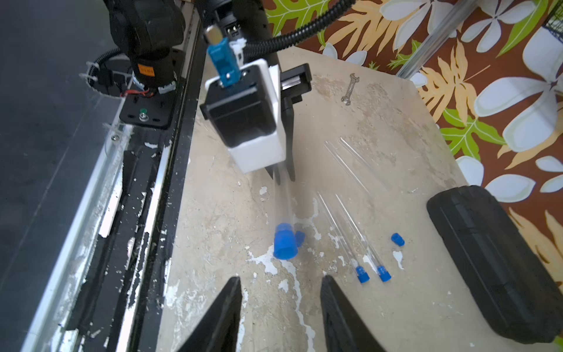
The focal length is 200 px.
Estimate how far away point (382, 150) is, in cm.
49.3
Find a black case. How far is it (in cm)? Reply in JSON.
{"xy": [495, 263], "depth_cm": 34.0}
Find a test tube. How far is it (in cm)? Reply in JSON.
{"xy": [372, 254], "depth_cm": 34.8}
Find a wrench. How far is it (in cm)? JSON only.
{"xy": [354, 78], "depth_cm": 60.2}
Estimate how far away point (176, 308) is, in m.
0.24
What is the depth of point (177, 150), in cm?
33.5
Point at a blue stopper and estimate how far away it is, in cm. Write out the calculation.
Location: (284, 237)
Edges: (274, 240), (296, 242)
Size in pixels = √((296 - 274)² + (242 - 240)²) = 22 px
True size ≈ 1.6 cm
Depth = focal length × true size / size in pixels = 200 × 1.6 / 22 = 14.5 cm
